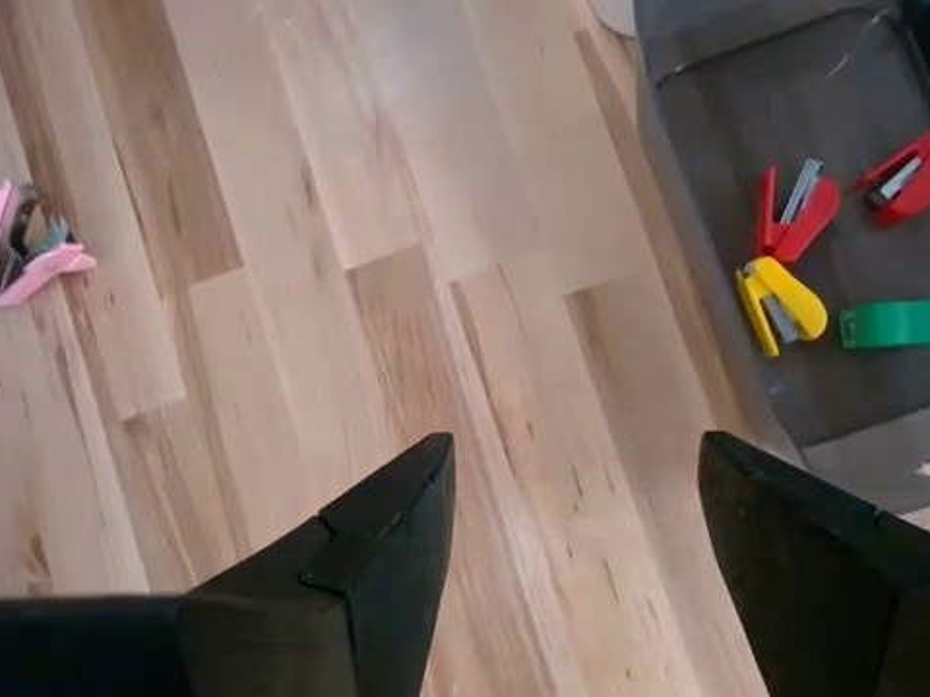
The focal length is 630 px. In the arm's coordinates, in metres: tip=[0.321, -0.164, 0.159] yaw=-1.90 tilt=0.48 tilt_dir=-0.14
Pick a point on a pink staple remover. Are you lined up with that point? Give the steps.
Pink staple remover: at (18, 248)
Spot straight below the gripper: (587, 432)
Offset right in the picture ≈ -0.260 m
Offset up in the picture ≈ 0.083 m
Picture right, in the arm's axes = (cos(yaw), sin(yaw)) = (cos(-1.90), sin(-1.90)) = (-0.323, -0.946)
Picture up, in the arm's axes = (-sin(yaw), cos(yaw)) = (0.946, -0.323)
Move = offset right × picture right + offset up × picture up = -0.260 × (-0.323, -0.946) + 0.083 × (0.946, -0.323) = (0.162, 0.219) m
Goal = tip + move = (0.321, -0.164) + (0.162, 0.219) = (0.483, 0.055) m
Distance to move = √(0.162² + 0.219²) = 0.272 m
Lined up (within 0.02 m)? 0.272 ≥ 0.02, so no
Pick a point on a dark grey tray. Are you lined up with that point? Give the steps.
Dark grey tray: at (865, 419)
Spot straight below the gripper: (587, 432)
Offset right in the picture ≈ 0.117 m
Offset up in the picture ≈ 0.005 m
Picture right, in the arm's axes = (cos(yaw), sin(yaw)) = (cos(-1.90), sin(-1.90)) = (-0.323, -0.946)
Picture up, in the arm's axes = (-sin(yaw), cos(yaw)) = (0.946, -0.323)
Move = offset right × picture right + offset up × picture up = 0.117 × (-0.323, -0.946) + 0.005 × (0.946, -0.323) = (-0.033, -0.112) m
Goal = tip + move = (0.321, -0.164) + (-0.033, -0.112) = (0.288, -0.276) m
Distance to move = √((-0.033)² + (-0.112)²) = 0.117 m
Lined up (within 0.02 m)? 0.117 ≥ 0.02, so no
